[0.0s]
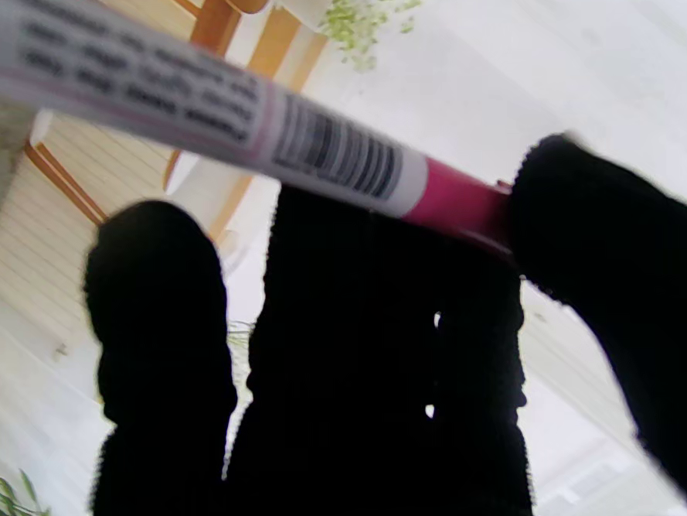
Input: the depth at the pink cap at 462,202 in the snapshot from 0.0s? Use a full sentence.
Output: The pink cap at 462,202 in the snapshot from 0.0s is at a depth of 7.1 cm.
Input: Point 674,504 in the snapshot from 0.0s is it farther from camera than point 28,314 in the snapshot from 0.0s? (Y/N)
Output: N.
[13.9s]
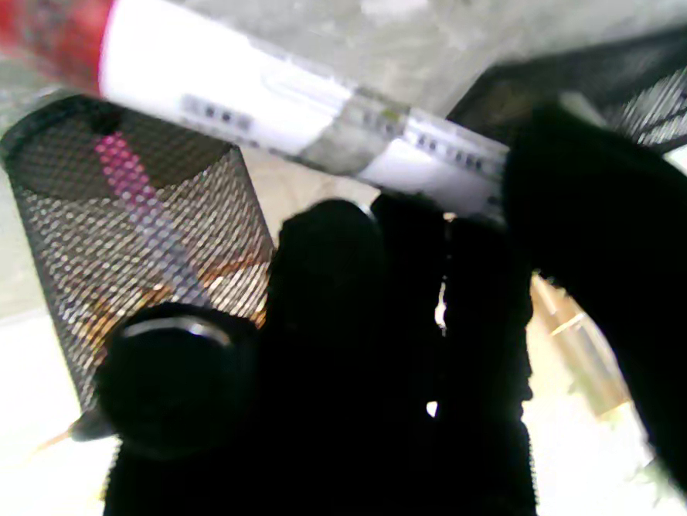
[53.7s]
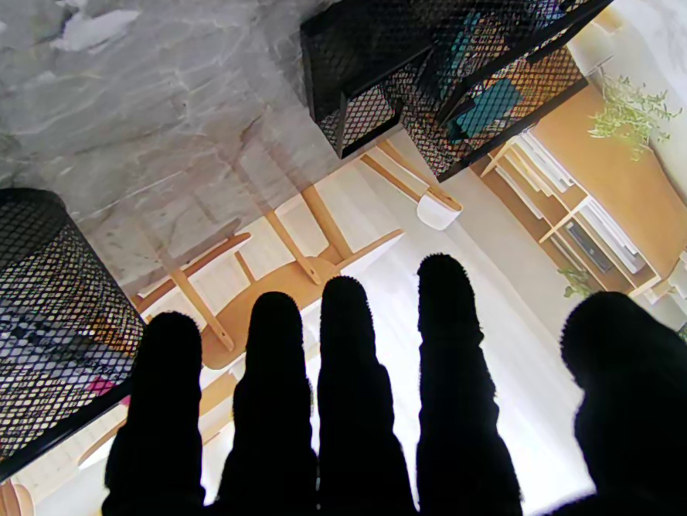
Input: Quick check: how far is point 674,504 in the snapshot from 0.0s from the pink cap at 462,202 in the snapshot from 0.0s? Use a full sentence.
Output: The distance of point 674,504 in the snapshot from 0.0s from the pink cap at 462,202 in the snapshot from 0.0s is about 35.8 cm.
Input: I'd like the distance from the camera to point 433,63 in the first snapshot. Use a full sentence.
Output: The depth of point 433,63 in the first snapshot is 25.8 cm.
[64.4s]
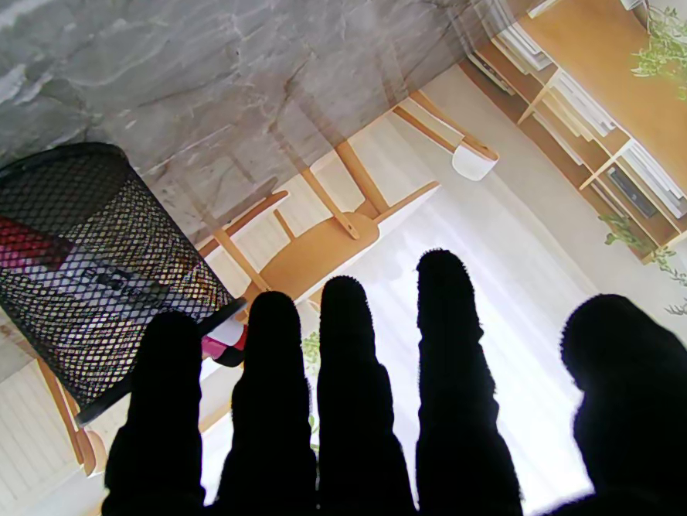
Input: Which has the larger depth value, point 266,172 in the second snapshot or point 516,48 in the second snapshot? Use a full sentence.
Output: Between point 516,48 in the second snapshot and point 266,172 in the second snapshot, the one that lies farther from the camera is point 266,172 in the second snapshot.
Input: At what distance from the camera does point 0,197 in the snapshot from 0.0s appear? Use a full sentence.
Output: From where the picture was taken, point 0,197 in the snapshot from 0.0s is about 38.6 cm away.
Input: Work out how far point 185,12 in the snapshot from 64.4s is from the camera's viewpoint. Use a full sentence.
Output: The range from the camera to point 185,12 in the snapshot from 64.4s is 15.8 cm.
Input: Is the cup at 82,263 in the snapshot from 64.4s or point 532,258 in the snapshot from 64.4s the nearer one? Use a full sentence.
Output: Between the cup at 82,263 in the snapshot from 64.4s and point 532,258 in the snapshot from 64.4s, the one closer to the camera is the cup at 82,263 in the snapshot from 64.4s.
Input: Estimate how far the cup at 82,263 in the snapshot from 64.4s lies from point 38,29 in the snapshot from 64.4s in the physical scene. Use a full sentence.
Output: A string stretched from point 38,29 in the snapshot from 64.4s to the cup at 82,263 in the snapshot from 64.4s would measure 9.4 cm.
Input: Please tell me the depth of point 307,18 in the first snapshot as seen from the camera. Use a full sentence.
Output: The estimated depth of point 307,18 in the first snapshot from the camera is 27.6 cm.
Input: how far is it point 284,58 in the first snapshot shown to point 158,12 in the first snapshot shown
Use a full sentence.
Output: Between point 284,58 in the first snapshot shown and point 158,12 in the first snapshot shown, the distance is 10.7 cm.
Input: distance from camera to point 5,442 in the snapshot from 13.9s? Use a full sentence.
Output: Relative to the camera, point 5,442 in the snapshot from 13.9s sits at a depth of 37.8 cm.
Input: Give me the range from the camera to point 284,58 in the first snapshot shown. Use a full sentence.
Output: The depth of point 284,58 in the first snapshot shown is 29.1 cm.
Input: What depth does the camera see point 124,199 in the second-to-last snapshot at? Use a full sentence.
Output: The image puts point 124,199 in the second-to-last snapshot at a depth of 25.2 cm.
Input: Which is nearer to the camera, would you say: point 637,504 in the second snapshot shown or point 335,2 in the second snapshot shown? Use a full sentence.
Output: Between point 637,504 in the second snapshot shown and point 335,2 in the second snapshot shown, the one more in the foreground is point 335,2 in the second snapshot shown.
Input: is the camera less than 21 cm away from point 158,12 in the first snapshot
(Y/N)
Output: N.
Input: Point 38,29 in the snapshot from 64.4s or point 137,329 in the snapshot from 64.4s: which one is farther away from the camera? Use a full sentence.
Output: As for point 38,29 in the snapshot from 64.4s and point 137,329 in the snapshot from 64.4s, the farther away is point 137,329 in the snapshot from 64.4s.
